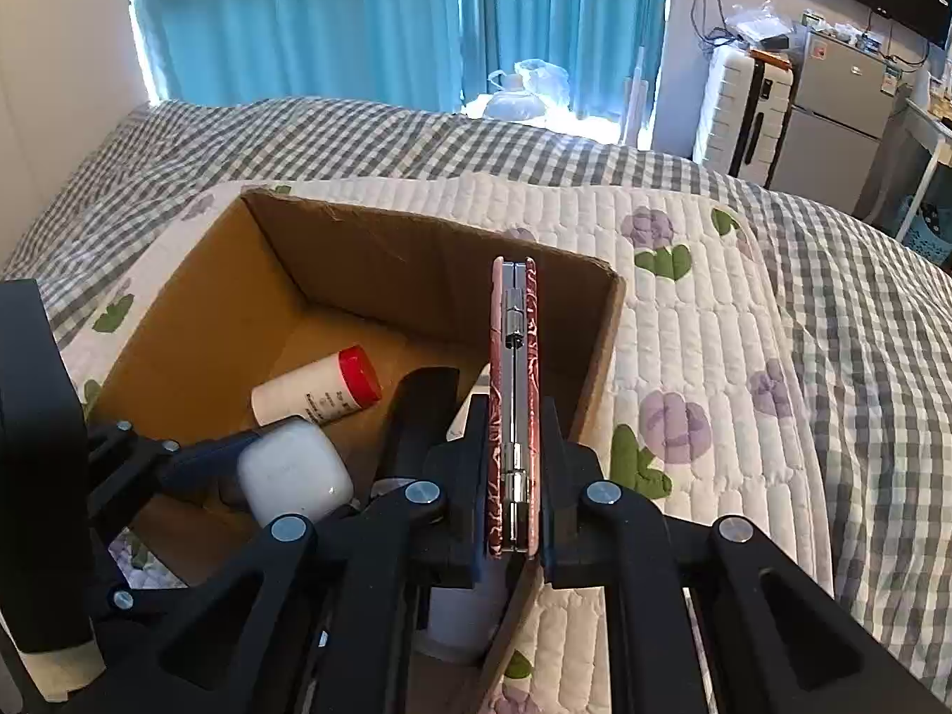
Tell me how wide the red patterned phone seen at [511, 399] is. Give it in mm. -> 11mm
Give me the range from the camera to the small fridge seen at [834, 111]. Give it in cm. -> 111.1cm
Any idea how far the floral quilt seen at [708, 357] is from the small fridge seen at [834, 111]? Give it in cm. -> 149.8cm
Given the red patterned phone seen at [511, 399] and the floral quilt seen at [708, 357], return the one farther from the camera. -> The floral quilt
